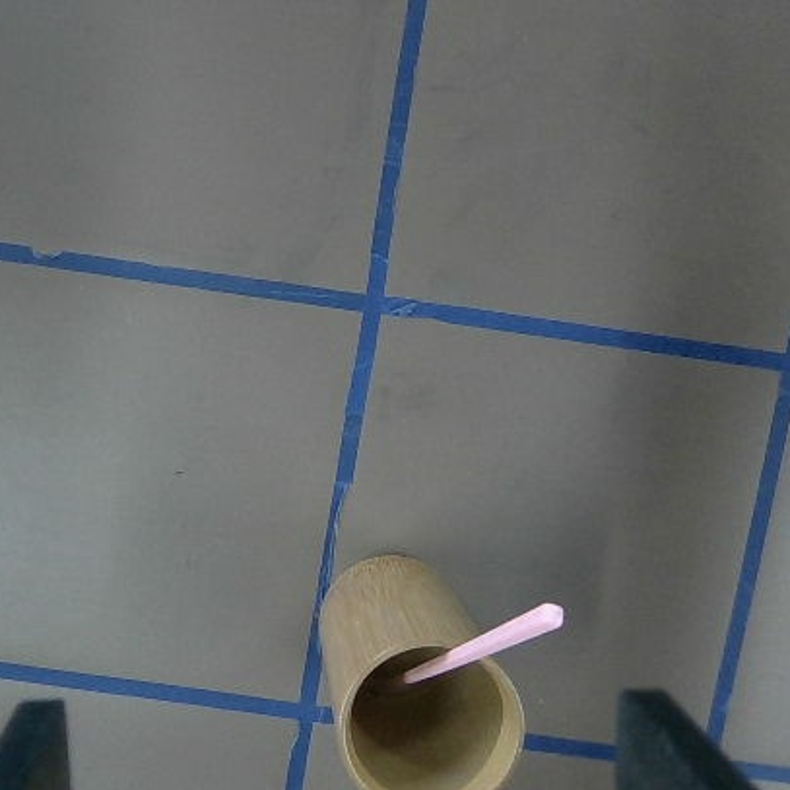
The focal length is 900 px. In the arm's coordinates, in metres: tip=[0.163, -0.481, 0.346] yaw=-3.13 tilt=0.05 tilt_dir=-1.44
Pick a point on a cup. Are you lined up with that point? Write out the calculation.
Cup: at (427, 748)
Going straight down, the gripper lands at: (296, 461)
Gap right in the image ≈ 0.061 m
Gap up in the image ≈ -0.133 m
Image right, in the arm's axes = (cos(yaw), sin(yaw)) = (cos(-3.13), sin(-3.13)) = (-1.000, -0.012)
Image up, in the arm's axes = (-sin(yaw), cos(yaw)) = (0.012, -1.000)
Move = gap right * image right + gap up * image up = 0.061 * (-1.000, -0.012) + (-0.133) * (0.012, -1.000) = (-0.063, 0.132) m
Goal = tip + move = (0.163, -0.481) + (-0.063, 0.132) = (0.100, -0.349) m
Length of the move = sqrt((-0.063)^2 + 0.132^2) = 0.146 m
Lined up (within 0.02 m)? 0.146 >= 0.02, so no
